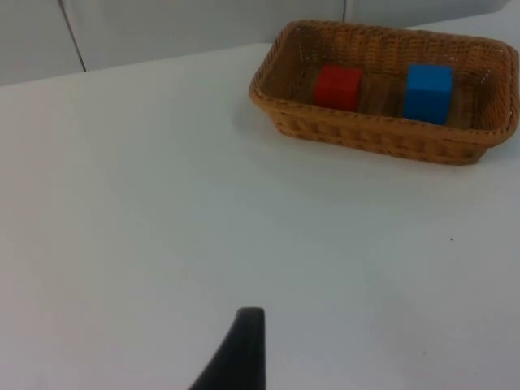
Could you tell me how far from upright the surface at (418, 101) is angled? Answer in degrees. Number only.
0
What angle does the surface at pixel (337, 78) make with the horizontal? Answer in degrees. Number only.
2
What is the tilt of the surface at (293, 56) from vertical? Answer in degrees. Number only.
17
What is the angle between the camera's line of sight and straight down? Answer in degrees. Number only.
43
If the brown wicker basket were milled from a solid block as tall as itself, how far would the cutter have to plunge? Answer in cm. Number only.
5.5
